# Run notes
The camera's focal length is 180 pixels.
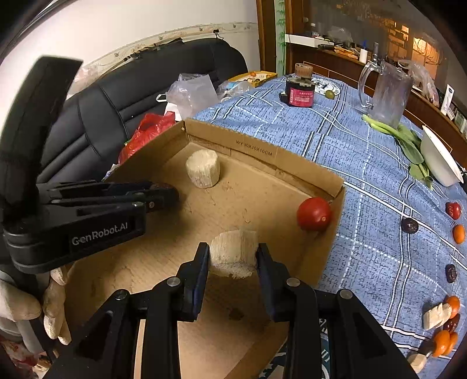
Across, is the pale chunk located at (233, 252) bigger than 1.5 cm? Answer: Yes
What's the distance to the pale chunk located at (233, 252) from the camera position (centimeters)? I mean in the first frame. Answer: 10.6
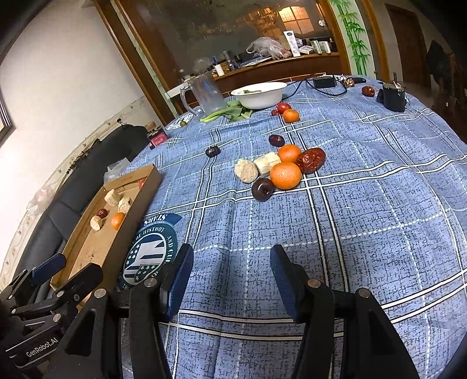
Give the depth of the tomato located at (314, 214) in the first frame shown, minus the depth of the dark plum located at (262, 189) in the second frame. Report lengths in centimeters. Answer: -6.6
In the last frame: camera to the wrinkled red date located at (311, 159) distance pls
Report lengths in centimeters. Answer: 20.0
